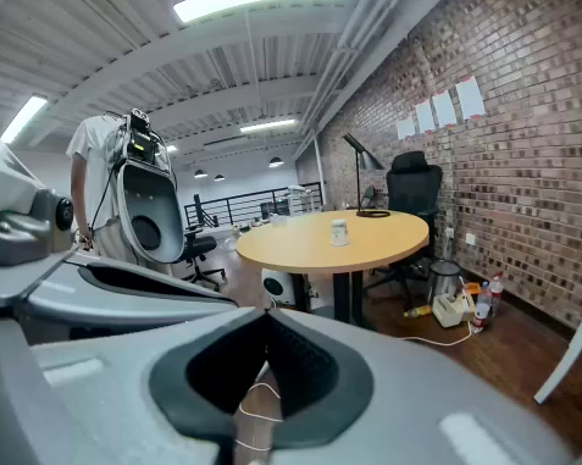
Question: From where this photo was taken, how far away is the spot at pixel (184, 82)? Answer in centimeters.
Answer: Roughly 216.5 cm.

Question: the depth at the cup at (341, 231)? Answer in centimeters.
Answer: Roughly 69.8 cm.

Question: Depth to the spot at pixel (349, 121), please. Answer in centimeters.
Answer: Roughly 312.0 cm.

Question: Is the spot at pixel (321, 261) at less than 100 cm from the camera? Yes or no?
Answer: Yes.

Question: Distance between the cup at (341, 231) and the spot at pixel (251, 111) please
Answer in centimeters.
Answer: Roughly 426.6 cm.

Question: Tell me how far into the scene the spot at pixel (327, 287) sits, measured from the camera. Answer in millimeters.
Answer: Roughly 1893 mm.

